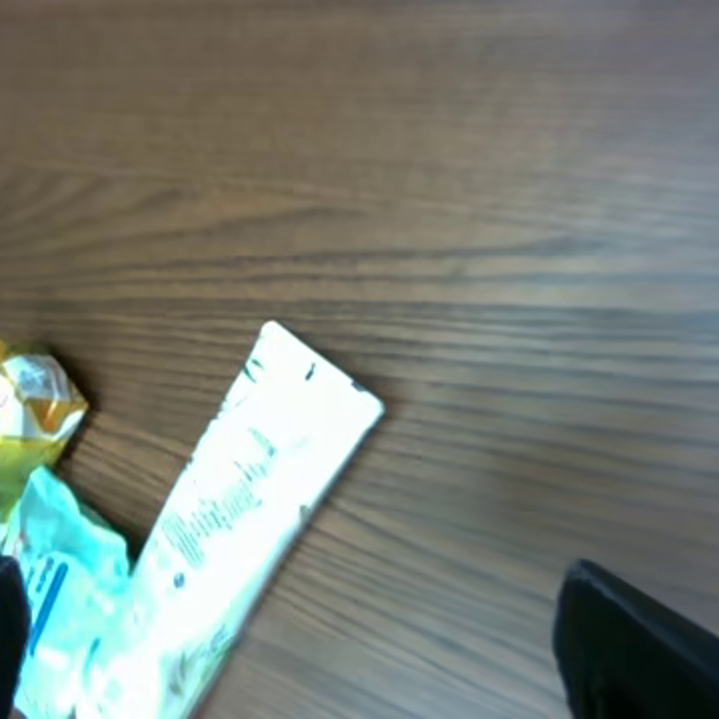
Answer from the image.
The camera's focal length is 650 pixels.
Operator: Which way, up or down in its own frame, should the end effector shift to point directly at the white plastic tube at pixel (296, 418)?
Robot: Down
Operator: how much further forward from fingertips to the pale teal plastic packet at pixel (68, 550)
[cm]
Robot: 16.6cm
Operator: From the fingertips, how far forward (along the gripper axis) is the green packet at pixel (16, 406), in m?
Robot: 0.183m
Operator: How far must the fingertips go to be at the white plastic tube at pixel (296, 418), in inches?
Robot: 6.3in
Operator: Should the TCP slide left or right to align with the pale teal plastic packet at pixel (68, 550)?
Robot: Left
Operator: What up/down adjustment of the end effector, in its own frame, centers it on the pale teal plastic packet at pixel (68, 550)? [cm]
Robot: 13.8cm down
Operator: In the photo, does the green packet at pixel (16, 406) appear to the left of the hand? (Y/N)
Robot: Y
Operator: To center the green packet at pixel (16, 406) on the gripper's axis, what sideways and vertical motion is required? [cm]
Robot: 12.3cm left; 7.0cm down
